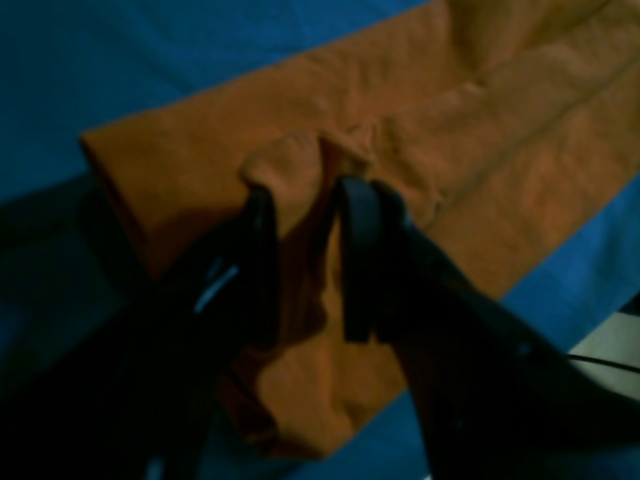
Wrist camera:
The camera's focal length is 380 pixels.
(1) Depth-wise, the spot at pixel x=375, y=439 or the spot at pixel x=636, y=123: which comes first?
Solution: It's the spot at pixel x=375, y=439.
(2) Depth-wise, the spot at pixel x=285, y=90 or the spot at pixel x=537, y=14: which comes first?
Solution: It's the spot at pixel x=285, y=90.
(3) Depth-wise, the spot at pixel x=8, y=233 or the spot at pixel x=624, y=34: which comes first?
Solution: It's the spot at pixel x=8, y=233.
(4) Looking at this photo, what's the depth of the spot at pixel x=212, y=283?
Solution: Maybe 3.0 inches.
